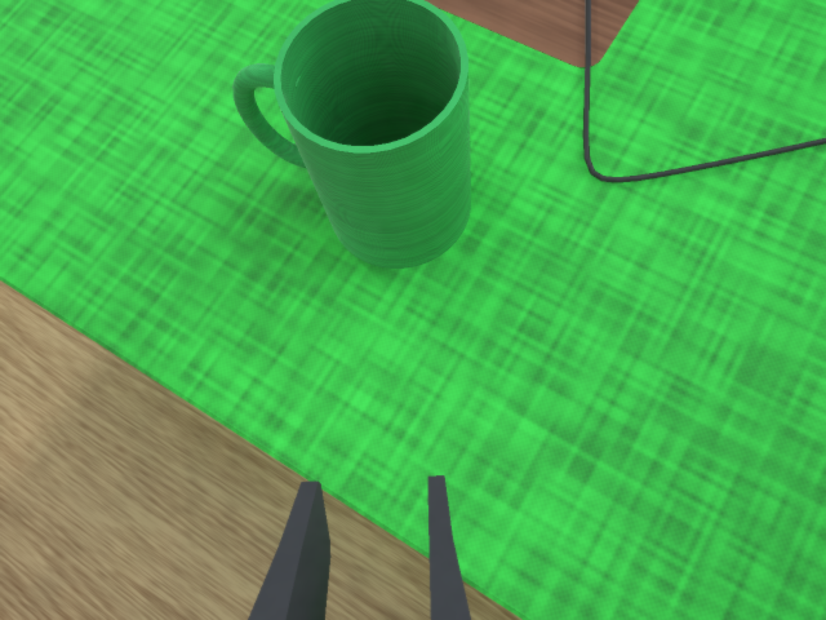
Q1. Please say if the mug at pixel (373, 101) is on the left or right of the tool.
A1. left

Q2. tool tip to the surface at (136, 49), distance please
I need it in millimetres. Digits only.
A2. 418

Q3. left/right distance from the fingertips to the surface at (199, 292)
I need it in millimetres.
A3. left by 110

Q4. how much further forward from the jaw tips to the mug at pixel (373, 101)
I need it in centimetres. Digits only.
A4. 28.1

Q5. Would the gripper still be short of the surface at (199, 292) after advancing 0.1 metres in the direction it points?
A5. yes

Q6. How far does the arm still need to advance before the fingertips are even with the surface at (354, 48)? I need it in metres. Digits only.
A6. 0.254

